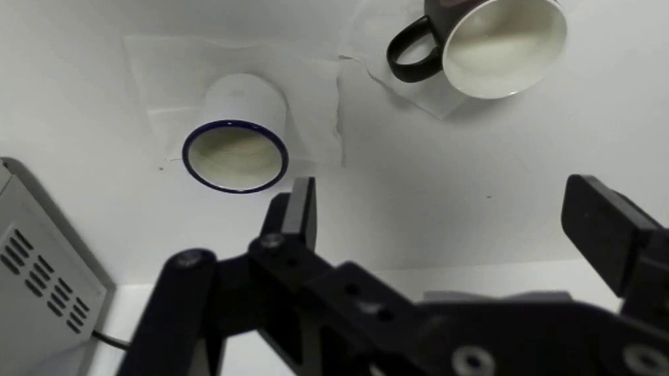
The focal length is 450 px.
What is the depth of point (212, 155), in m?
0.428
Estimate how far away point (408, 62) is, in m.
0.431
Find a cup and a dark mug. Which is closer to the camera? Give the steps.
Cup: pixel (235, 154), depth ~ 44.7 cm
Dark mug: pixel (495, 21), depth ~ 40.4 cm
Depths: 40.4 < 44.7
Closer to the camera: dark mug
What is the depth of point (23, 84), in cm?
43.5
